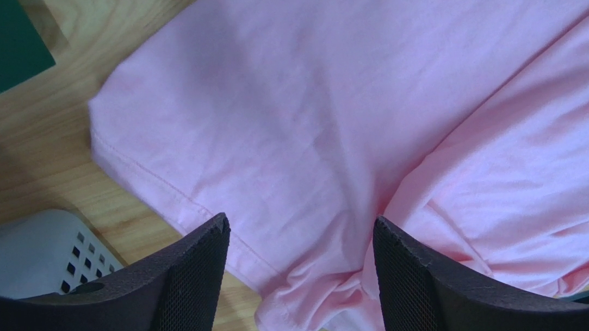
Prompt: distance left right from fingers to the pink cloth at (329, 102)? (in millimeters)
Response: About 16 millimeters to the right.

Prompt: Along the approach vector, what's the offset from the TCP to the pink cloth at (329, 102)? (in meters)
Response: 0.084 meters.

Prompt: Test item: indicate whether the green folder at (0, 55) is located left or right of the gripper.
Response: Hmm, left.

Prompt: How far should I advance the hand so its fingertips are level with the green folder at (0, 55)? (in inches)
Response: 1.6 inches or so.

